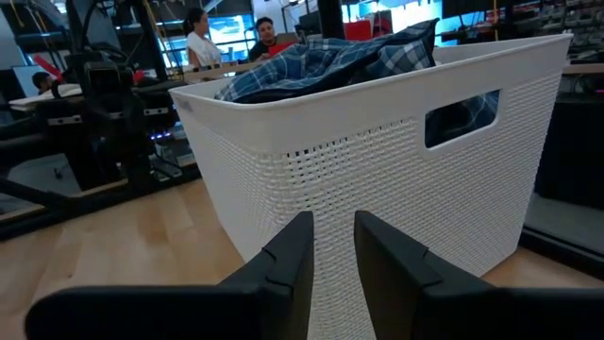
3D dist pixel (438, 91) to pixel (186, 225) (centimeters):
46
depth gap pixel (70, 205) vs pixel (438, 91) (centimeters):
43
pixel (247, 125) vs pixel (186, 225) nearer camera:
pixel (247, 125)
